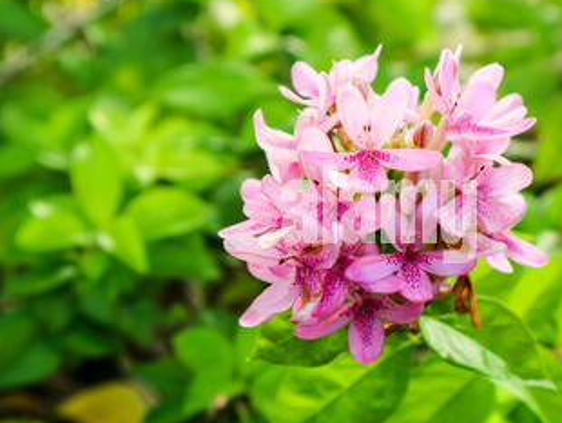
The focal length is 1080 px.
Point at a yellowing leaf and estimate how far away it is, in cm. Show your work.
Pixel: (107, 409)
Edge pixels: (58, 407), (145, 411)
Span in pixels = sqrt((145 - 58)^2 + (411 - 407)^2) = 87 px
Real span: about 3.4 cm
Depth = focal length * real span / span in pixels = 1080 * 3.4 / 87 = 42.2 cm
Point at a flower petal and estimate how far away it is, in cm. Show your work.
Pixel: (408, 158)
Edge pixels: (374, 157), (439, 160)
Span in pixels = sqrt((439 - 374)^2 + (160 - 157)^2) = 65 px
Real span: about 1.5 cm
Depth = focal length * real span / span in pixels = 1080 * 1.5 / 65 = 24.9 cm
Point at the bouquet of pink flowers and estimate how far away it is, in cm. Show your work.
Pixel: (383, 200)
Edge pixels: (242, 316), (517, 95)
Span in pixels = sqrt((517 - 242)^2 + (316 - 95)^2) = 353 px
Real span: about 8.1 cm
Depth = focal length * real span / span in pixels = 1080 * 8.1 / 353 = 24.8 cm
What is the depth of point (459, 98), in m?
0.249
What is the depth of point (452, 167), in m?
0.247
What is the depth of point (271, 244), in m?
0.241
